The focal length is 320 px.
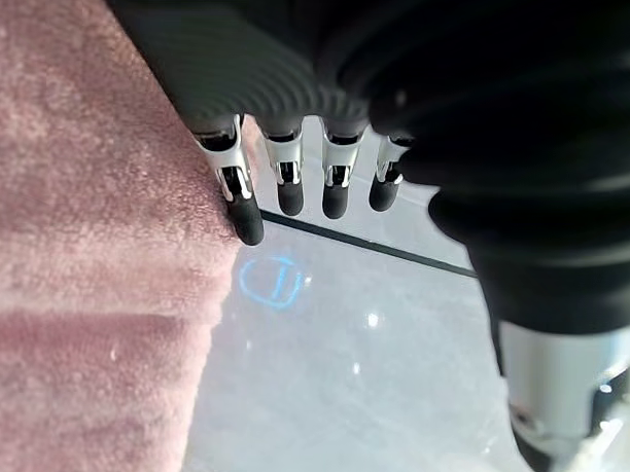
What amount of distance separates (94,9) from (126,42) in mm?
15

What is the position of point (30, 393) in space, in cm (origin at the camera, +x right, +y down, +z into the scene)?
(-12.9, 7.1, 14.3)

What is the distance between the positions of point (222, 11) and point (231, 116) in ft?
0.139

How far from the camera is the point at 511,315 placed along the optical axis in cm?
7.4

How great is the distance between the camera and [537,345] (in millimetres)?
74

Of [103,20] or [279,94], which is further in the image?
[103,20]

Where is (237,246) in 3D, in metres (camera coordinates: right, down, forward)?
(-0.038, 0.005, 0.157)

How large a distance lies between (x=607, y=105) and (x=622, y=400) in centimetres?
8.1

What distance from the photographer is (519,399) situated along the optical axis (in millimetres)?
89

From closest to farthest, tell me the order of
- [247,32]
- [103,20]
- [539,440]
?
[247,32] < [539,440] < [103,20]

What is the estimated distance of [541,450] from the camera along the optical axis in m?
0.095

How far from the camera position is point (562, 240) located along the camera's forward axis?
0.052m

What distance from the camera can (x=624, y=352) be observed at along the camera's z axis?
6.8 centimetres

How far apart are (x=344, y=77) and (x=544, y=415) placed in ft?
0.341

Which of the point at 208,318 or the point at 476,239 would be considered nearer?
the point at 476,239

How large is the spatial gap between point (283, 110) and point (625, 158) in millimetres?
75

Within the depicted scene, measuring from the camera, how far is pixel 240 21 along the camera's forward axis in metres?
0.063

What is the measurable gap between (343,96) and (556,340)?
76 mm

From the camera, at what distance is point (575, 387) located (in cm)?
7.7

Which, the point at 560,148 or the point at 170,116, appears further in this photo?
the point at 170,116

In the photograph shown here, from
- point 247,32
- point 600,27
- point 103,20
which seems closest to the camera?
point 600,27

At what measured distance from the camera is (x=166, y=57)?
0.248 feet

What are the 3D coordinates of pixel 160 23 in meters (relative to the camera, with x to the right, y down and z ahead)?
(-0.030, -0.041, 0.065)
